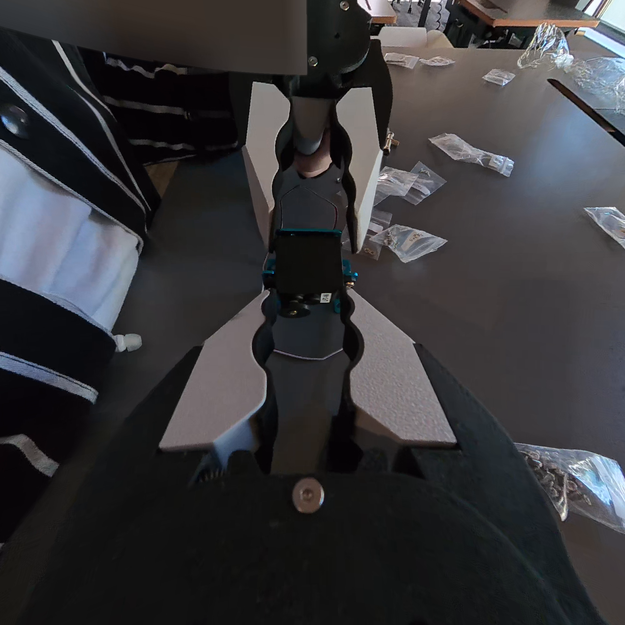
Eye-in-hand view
What's the z-distance of pixel column 529, row 249 from the camera?
Answer:
0.248 m
how far away is pixel column 381, row 397 from the camera in this shot
Answer:
0.074 m
Estimate depth: pixel column 470, row 284.
Answer:
0.225 m
If I'm looking through this camera, how far away is pixel column 414, row 0?
Answer:
4.141 m
What's the depth of pixel column 115, row 438 in this frame?
Answer:
0.064 m
Not the pixel distance, the real one: how far is pixel column 221, row 412 from pixel column 529, row 249?
Answer:
0.303 m
Camera distance of pixel column 221, row 412?
Answer:
0.070 m
